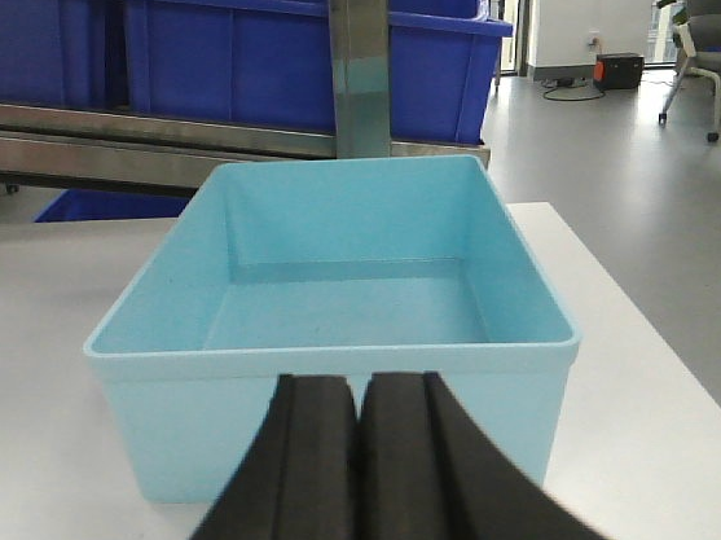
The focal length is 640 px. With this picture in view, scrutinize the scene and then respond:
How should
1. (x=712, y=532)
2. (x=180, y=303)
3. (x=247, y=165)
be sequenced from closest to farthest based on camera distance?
(x=712, y=532)
(x=180, y=303)
(x=247, y=165)

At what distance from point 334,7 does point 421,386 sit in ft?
2.143

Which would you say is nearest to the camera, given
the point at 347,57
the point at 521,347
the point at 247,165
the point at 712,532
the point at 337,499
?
the point at 337,499

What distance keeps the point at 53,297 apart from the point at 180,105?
32.3 cm

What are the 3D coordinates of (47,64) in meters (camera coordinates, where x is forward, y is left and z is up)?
(0.754, 0.374, 0.246)

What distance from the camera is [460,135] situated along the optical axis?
2.738 ft

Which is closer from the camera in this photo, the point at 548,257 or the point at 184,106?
the point at 548,257

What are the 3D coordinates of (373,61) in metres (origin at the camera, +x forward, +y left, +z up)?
(0.711, -0.014, 0.234)

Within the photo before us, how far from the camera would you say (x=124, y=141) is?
2.532 ft

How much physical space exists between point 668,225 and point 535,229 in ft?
5.777

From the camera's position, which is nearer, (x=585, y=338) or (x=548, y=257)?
(x=585, y=338)

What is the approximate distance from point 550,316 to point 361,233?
0.289 metres

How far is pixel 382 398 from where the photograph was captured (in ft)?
0.336

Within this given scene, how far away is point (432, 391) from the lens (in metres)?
0.105

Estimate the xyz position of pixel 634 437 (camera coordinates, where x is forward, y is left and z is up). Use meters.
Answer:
(0.403, -0.168, -0.102)

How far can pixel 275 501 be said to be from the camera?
0.080 m

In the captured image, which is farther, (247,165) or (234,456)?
(247,165)

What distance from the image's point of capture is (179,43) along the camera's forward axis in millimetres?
765

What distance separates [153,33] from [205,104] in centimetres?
10.1

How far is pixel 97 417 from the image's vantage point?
0.430 m

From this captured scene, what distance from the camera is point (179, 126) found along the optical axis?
2.526 ft

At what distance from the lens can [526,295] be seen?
0.389 metres

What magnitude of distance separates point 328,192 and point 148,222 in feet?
0.817
